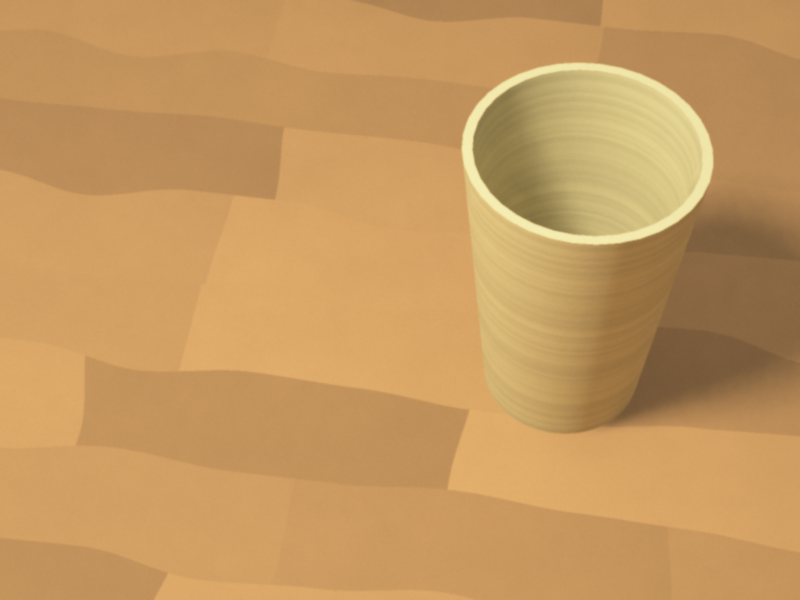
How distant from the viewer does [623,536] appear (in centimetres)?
59.1

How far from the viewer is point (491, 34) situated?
73.8 centimetres

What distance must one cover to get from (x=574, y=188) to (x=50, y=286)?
0.620 ft

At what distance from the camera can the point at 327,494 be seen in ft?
1.969

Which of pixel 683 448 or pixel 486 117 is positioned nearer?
pixel 486 117

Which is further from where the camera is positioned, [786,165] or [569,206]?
[786,165]

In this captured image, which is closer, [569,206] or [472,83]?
[569,206]

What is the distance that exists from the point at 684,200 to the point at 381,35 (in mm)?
209

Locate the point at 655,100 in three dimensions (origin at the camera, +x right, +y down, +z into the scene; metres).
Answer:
(0.078, -0.061, 0.567)

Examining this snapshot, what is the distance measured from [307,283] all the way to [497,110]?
0.397ft

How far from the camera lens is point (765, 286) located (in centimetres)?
65.7

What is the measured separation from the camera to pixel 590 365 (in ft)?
1.904

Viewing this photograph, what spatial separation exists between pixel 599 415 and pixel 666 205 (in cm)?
7.5

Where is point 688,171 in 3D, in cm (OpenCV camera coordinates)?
(8.7, -3.9, 56.2)

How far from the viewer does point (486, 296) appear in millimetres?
578

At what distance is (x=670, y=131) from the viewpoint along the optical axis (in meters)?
0.568

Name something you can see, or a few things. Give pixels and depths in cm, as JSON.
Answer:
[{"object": "cup", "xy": [583, 182], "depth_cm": 60.1}]

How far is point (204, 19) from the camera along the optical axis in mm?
742
